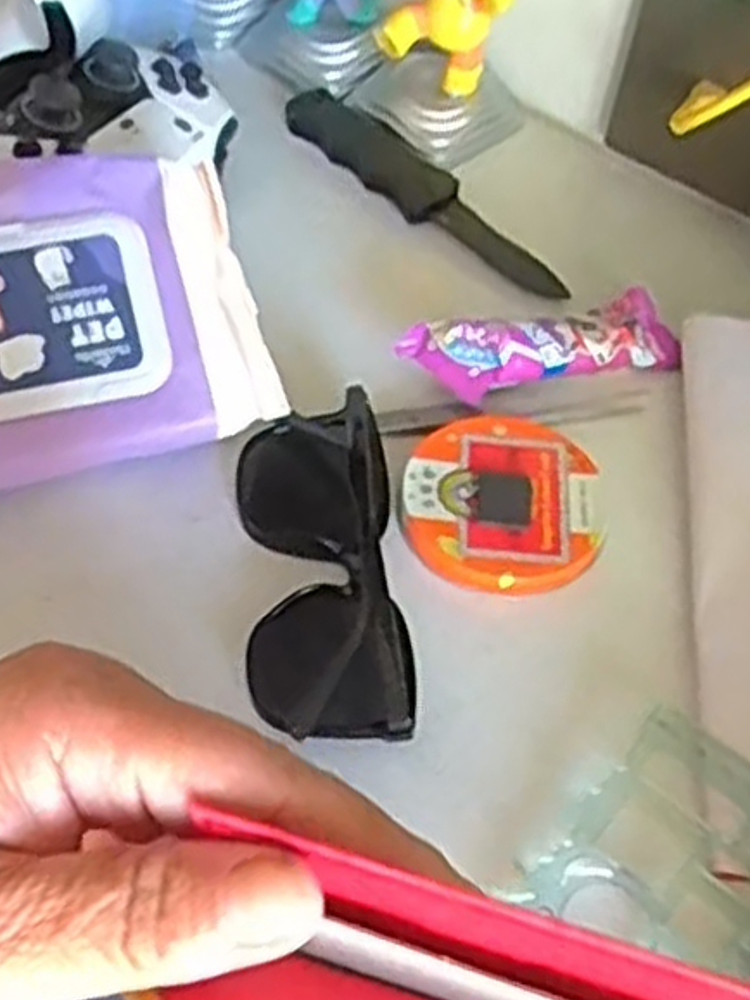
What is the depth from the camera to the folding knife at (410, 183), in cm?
52.3
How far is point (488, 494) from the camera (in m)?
0.428
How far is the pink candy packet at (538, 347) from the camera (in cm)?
46.3
